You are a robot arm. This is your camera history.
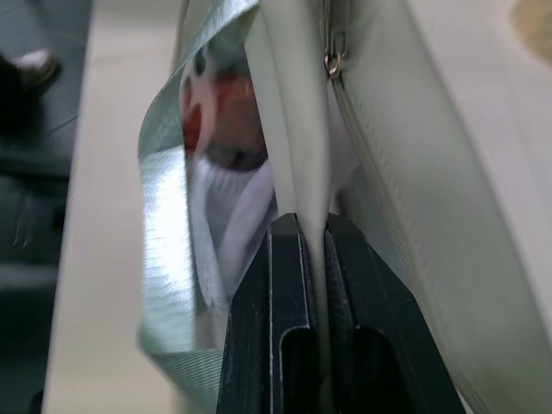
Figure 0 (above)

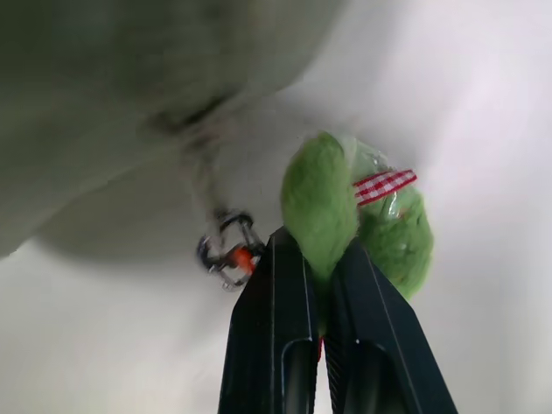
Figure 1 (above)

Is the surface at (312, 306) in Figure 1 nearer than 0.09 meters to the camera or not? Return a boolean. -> True
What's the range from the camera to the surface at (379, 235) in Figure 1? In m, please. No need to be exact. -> 0.11 meters
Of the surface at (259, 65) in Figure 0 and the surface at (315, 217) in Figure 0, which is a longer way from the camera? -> The surface at (259, 65) in Figure 0
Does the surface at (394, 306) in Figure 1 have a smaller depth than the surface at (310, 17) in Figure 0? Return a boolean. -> True
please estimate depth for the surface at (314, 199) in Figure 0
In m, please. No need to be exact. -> 0.08 meters
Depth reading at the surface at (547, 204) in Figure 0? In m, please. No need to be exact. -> 0.28 meters
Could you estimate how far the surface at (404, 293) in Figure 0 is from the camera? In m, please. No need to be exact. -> 0.06 meters
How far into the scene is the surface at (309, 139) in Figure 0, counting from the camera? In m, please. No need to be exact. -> 0.08 meters
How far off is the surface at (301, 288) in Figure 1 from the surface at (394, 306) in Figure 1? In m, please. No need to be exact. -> 0.02 meters
